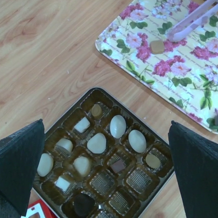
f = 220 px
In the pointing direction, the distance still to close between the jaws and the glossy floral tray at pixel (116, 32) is 31.3 cm.
